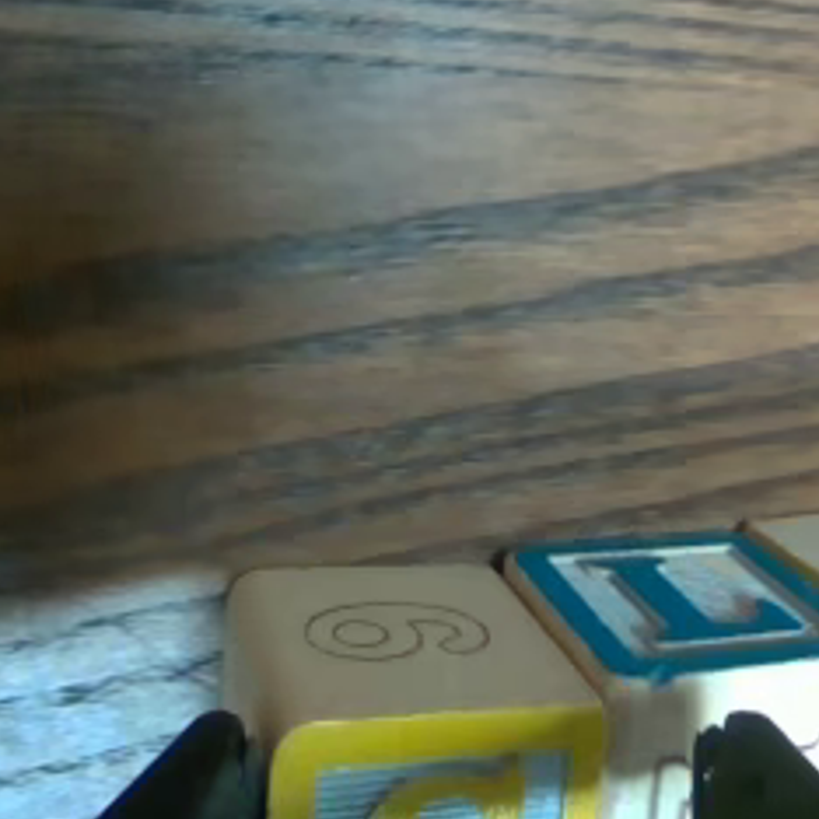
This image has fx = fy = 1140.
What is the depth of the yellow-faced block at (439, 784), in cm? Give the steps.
True span ≈ 2.9 cm
Edges: (271, 784), (596, 784)
Span in the image = 596 - 271 = 325 px
Distance from the camera = focal length · true span / span in the image = 1140 · 2.9 / 325 = 10.2 cm
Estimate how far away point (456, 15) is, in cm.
11.0
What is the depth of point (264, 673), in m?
0.100
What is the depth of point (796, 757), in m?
0.083
